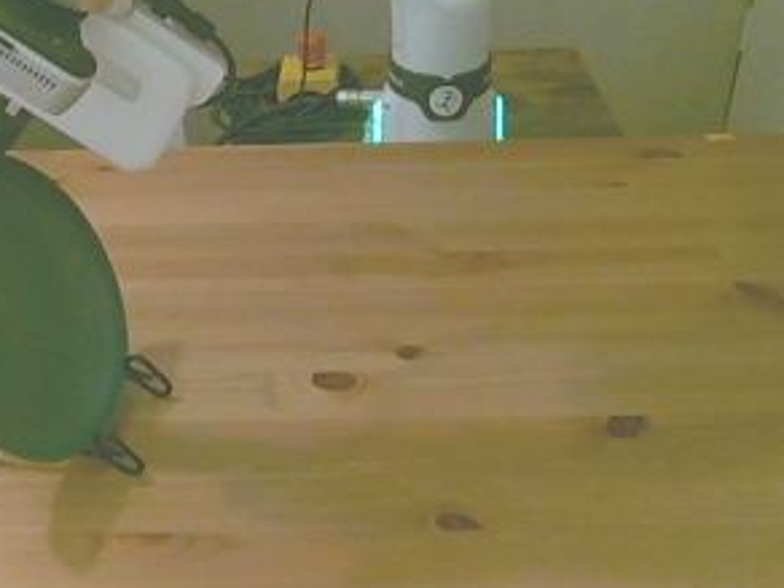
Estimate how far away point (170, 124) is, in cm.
55.3
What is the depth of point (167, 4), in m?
0.528
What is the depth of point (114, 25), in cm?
52.3
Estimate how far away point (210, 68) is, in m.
0.548
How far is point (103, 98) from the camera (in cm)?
54.7
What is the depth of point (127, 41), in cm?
52.7
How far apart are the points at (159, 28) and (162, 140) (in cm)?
6.0
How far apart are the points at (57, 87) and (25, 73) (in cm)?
1.8
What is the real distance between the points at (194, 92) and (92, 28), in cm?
6.4
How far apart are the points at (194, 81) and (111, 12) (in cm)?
5.8
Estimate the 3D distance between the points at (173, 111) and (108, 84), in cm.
3.6
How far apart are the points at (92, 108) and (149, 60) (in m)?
0.044
